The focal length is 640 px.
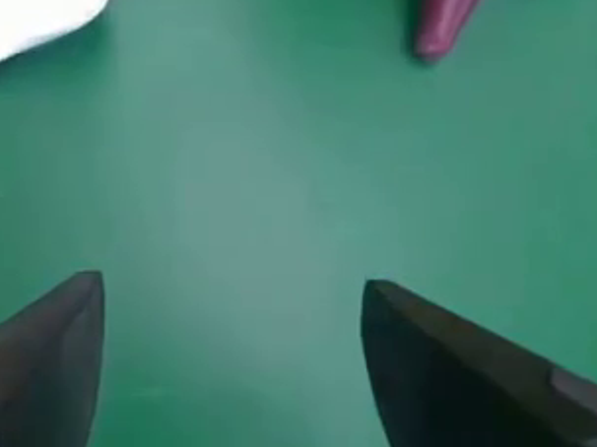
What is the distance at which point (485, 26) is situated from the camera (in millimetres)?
261

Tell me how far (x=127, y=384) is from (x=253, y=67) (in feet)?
0.398

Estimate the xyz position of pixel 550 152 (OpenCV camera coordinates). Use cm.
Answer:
(9.1, -2.7, 25.6)

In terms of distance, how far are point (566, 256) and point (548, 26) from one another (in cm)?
9.1

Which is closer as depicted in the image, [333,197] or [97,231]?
[97,231]

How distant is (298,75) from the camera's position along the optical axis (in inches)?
9.41

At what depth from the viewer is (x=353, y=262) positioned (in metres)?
0.229

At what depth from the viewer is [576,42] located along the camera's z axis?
0.882 feet

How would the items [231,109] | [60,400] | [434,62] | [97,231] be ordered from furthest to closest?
[434,62] > [231,109] > [97,231] > [60,400]

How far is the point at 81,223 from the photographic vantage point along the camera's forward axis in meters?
0.209

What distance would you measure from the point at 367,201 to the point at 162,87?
0.276 ft

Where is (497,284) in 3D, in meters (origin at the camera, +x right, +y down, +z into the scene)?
(0.067, 0.021, 0.240)

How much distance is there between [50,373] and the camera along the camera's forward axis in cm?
6.9

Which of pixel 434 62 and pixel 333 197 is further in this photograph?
pixel 434 62

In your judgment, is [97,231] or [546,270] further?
[546,270]

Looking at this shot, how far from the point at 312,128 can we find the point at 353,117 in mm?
17

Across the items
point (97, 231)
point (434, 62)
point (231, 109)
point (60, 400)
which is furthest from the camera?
point (434, 62)

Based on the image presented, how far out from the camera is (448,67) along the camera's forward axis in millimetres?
254

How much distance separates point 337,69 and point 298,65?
1.5cm

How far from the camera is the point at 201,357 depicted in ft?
0.690

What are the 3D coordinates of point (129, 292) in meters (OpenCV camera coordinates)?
(-0.057, 0.023, 0.208)

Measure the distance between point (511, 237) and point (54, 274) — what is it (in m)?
0.161

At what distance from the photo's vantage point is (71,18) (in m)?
0.193
